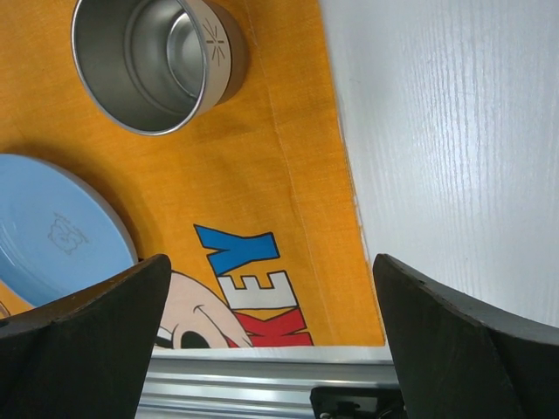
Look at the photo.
How far back from the lens is pixel 283,88 (centimetres)? A rough figure will do. Just the number.
=> 24
Given pixel 135,285 and pixel 236,137, return the one farther from the camera.
=> pixel 236,137
i need the depth for pixel 406,226
(Unit: centimetres) A rough figure will do. Just the number.
=> 26
